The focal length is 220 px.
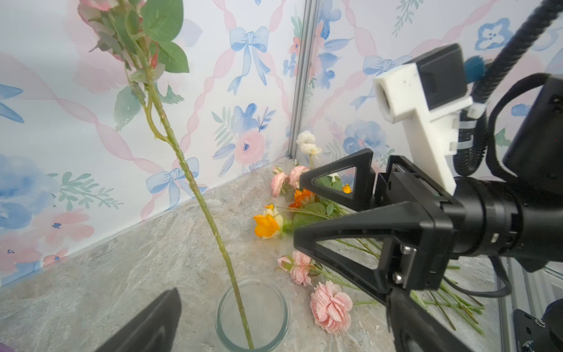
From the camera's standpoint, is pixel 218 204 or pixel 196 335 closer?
pixel 196 335

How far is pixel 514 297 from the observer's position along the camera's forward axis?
47.0 centimetres

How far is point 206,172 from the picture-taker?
66.2 centimetres

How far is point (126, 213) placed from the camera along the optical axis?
522 millimetres

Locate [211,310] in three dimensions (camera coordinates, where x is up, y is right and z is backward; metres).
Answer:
(-0.223, -0.125, -0.385)

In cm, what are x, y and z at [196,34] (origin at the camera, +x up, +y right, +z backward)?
(30.5, -19.5, -50.1)

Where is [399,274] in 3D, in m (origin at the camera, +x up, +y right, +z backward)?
(-0.061, 0.077, -0.141)

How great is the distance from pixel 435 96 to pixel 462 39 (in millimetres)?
572

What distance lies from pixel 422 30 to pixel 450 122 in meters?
0.582

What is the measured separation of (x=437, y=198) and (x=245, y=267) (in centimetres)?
40.1

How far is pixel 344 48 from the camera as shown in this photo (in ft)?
2.321

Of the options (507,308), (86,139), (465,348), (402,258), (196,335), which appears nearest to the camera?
(465,348)

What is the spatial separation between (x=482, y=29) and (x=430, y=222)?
62.3cm

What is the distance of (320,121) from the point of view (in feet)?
2.775

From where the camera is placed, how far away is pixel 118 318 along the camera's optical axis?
1.177ft

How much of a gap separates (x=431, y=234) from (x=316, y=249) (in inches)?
2.83

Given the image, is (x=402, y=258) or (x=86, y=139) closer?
(x=402, y=258)

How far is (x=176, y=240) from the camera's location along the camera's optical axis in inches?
19.64

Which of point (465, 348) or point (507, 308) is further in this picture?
point (507, 308)

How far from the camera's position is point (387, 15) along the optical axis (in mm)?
606

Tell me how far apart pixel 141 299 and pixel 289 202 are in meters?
0.404

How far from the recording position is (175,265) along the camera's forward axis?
0.448 meters

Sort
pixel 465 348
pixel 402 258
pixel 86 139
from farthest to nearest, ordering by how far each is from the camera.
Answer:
pixel 86 139 → pixel 402 258 → pixel 465 348
